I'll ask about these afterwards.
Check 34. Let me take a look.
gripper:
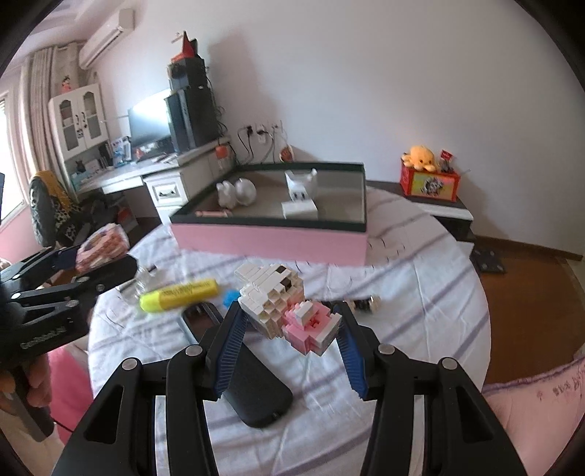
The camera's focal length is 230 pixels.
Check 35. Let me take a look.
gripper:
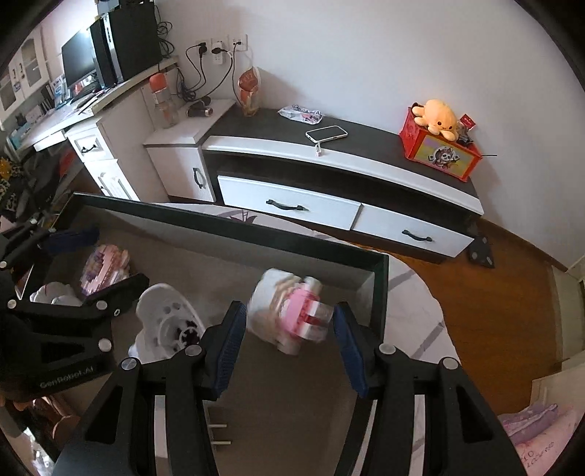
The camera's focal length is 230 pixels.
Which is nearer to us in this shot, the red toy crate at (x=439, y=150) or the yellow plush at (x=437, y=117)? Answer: The yellow plush
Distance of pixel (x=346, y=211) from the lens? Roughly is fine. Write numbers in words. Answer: Eighty-six centimetres
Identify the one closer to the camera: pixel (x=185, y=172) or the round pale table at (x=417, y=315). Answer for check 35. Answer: The round pale table at (x=417, y=315)
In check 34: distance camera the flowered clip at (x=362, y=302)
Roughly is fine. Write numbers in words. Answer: Twenty centimetres
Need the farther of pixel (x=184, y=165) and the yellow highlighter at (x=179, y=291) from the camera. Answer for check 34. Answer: Pixel (x=184, y=165)
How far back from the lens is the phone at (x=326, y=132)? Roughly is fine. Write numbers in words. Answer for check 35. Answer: Eighty centimetres
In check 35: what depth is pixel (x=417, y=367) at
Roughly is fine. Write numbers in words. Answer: Seven centimetres
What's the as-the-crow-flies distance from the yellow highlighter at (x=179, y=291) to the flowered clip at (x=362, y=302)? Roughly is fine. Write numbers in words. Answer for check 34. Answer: Twenty centimetres
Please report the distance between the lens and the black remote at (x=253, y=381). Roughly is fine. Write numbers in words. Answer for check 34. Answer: Sixteen centimetres
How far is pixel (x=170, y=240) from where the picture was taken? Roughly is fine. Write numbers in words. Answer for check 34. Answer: Thirty-five centimetres
